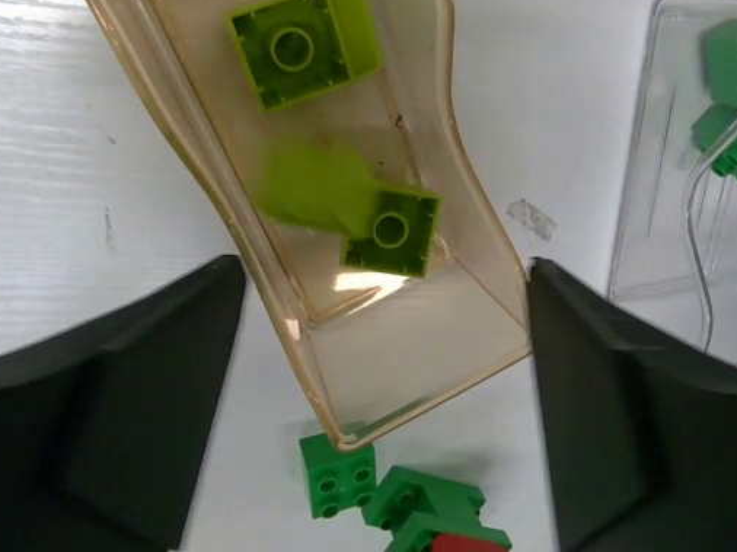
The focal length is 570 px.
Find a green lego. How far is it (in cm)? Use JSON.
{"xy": [308, 41], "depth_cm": 17.7}
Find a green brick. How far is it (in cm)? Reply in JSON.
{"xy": [736, 45], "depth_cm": 24.2}
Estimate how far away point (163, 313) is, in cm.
10.4
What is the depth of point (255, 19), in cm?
17.0
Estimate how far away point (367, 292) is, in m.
0.25
